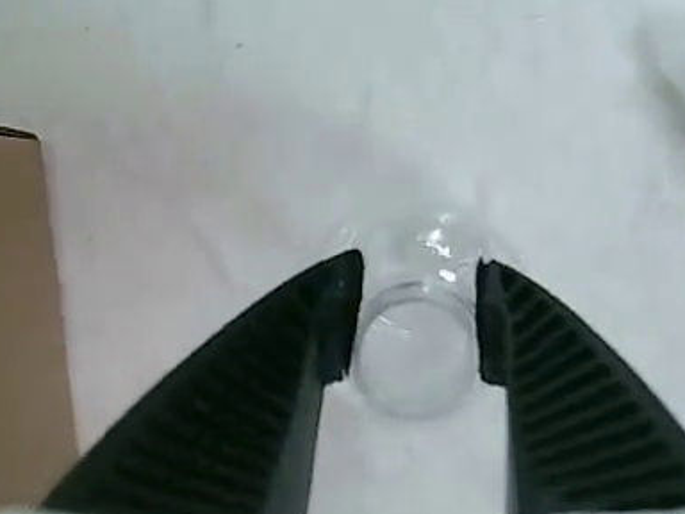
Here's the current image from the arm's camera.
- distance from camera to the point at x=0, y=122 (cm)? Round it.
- 25 cm.
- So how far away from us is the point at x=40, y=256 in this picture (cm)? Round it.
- 24 cm.
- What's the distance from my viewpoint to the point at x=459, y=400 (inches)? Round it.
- 9 in.
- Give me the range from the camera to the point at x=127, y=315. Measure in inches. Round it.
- 10 in.
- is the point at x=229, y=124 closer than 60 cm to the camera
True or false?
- True.
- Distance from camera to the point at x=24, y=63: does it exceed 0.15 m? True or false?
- True.
